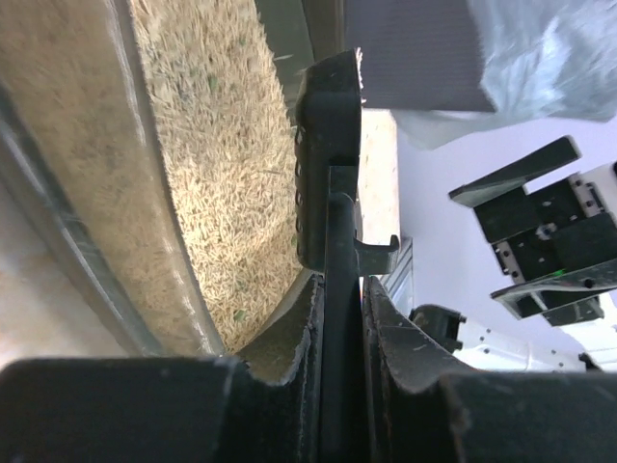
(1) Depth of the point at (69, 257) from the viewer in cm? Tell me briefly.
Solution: Approximately 18 cm.
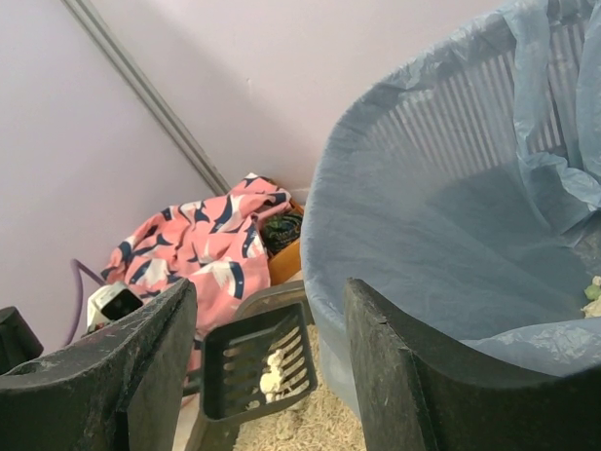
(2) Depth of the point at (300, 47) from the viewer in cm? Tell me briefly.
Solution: Approximately 62 cm.
